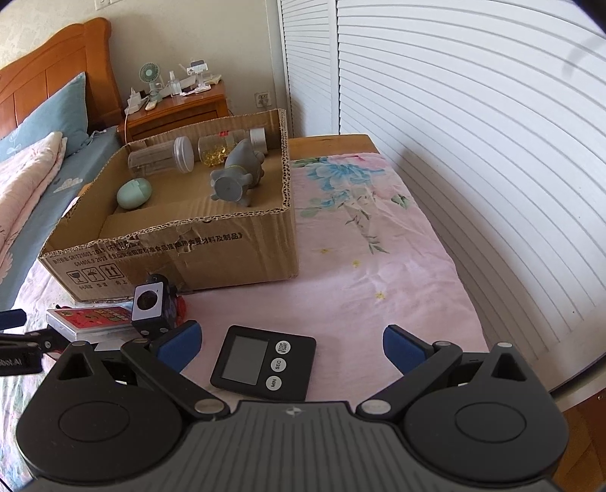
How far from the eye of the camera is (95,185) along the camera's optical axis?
0.948ft

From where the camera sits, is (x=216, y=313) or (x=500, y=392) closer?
(x=500, y=392)

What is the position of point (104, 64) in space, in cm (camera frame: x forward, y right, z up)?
(81.7, -84.9, 87.5)

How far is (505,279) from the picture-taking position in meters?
0.309

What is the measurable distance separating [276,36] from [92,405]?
5.133 ft

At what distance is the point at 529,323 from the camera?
0.878ft

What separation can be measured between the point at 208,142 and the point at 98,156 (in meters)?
0.770

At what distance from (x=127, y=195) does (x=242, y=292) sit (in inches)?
8.62

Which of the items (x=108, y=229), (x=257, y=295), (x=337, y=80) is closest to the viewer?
(x=257, y=295)

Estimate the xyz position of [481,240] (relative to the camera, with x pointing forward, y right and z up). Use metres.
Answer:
(0.346, 0.274, 0.027)

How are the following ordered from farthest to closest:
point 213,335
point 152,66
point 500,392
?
point 152,66
point 213,335
point 500,392

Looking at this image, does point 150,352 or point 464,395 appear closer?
point 464,395

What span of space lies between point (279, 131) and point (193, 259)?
246mm

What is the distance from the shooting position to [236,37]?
1.074m

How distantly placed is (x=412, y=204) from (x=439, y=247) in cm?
7.2

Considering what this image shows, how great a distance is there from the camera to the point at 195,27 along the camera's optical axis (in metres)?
0.968

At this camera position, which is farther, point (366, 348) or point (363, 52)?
point (363, 52)

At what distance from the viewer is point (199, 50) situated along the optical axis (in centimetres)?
106.7

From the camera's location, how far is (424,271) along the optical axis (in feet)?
0.753

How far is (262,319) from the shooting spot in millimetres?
221

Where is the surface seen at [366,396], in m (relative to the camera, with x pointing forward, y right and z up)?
(0.170, 0.049, -0.093)

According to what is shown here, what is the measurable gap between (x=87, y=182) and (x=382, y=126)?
87.5 centimetres

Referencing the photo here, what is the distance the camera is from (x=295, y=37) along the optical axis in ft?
3.002
